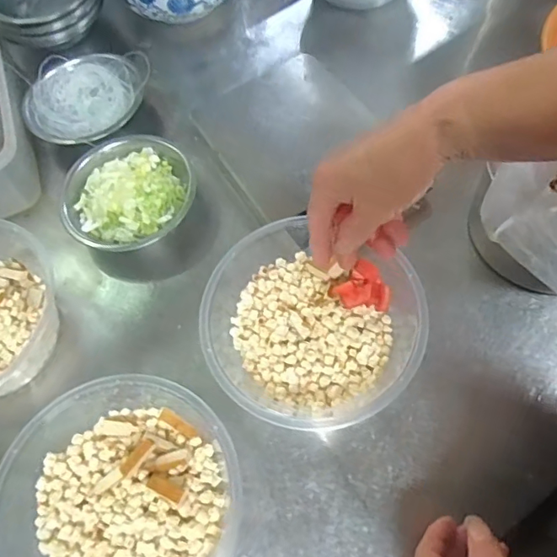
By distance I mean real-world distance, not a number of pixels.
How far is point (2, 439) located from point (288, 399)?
0.27m

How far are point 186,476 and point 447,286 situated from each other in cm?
27.4

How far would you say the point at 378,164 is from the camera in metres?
0.31

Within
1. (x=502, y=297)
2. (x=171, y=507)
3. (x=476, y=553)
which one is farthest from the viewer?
(x=502, y=297)

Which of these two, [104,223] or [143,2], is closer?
[104,223]

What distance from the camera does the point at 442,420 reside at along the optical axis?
0.42m

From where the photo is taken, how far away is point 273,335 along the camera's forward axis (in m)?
0.42

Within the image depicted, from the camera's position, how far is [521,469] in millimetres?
399

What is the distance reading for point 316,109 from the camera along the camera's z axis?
1.815ft

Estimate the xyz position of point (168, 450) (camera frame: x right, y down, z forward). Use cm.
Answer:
(-8.0, 12.4, 38.0)

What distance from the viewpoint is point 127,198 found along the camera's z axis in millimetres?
493

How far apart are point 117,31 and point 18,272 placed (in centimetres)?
39.8

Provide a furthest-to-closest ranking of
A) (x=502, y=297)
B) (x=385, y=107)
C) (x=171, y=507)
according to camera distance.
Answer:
(x=385, y=107), (x=502, y=297), (x=171, y=507)

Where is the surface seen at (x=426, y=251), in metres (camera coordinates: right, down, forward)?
(0.137, -0.025, 0.479)

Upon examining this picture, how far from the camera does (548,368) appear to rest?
435 millimetres

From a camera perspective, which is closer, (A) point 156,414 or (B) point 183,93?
(A) point 156,414

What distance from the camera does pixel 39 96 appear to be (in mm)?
579

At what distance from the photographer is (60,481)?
0.39 meters

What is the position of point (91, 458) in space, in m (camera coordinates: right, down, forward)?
(-0.139, 0.134, 0.390)

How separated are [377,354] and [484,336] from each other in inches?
4.19

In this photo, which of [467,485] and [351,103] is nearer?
[467,485]

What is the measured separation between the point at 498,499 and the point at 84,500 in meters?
0.30

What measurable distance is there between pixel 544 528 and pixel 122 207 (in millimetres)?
439
